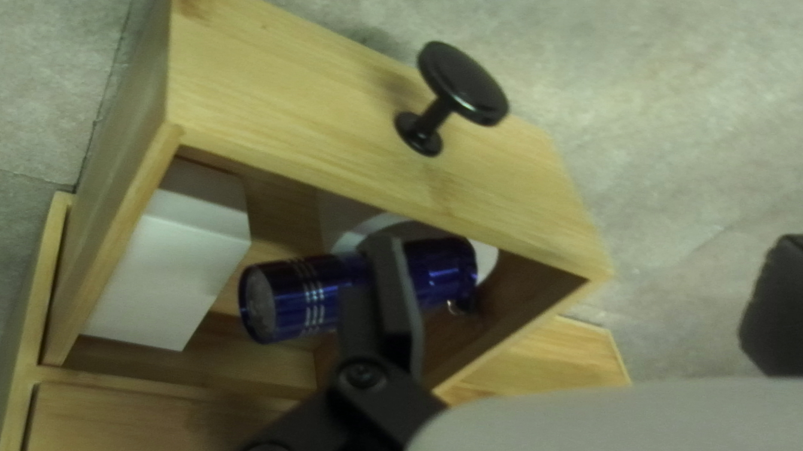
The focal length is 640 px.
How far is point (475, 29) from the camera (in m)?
0.219
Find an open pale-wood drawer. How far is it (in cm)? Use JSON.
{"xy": [283, 81], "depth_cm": 17.3}
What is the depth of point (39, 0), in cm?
19.5
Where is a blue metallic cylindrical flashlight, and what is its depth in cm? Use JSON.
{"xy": [290, 298], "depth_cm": 19.7}
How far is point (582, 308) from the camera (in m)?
0.378
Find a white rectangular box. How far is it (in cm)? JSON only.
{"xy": [169, 259], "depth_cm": 20.8}
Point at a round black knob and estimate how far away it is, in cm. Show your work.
Position in the image: (460, 85)
Opposite edges: (404, 141), (480, 65)
Size in the image = √((480 - 404)² + (141 - 65)²) = 107 px
True size ≈ 3.1 cm
Depth = focal length × true size / size in the image = 640 × 3.1 / 107 = 18.5 cm
